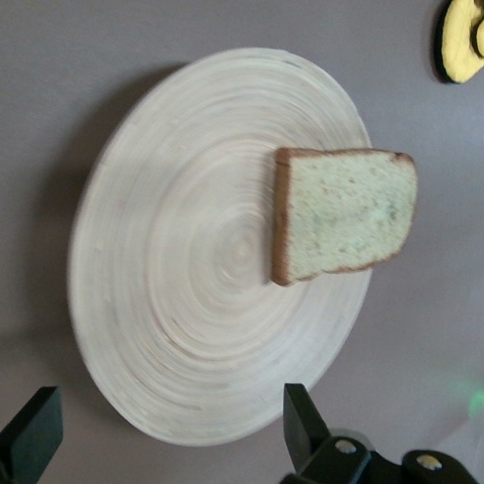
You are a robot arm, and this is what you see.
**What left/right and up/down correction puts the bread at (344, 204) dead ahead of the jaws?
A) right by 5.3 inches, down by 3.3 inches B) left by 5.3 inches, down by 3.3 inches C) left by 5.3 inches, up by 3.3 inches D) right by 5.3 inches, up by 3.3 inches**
D

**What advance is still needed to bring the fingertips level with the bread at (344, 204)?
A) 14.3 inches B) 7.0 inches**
B

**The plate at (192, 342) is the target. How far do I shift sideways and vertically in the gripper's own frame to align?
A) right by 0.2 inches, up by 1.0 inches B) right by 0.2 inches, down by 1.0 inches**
B

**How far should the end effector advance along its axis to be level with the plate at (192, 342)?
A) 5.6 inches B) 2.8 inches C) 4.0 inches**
A

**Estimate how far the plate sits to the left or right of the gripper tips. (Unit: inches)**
Right by 0.2 inches.

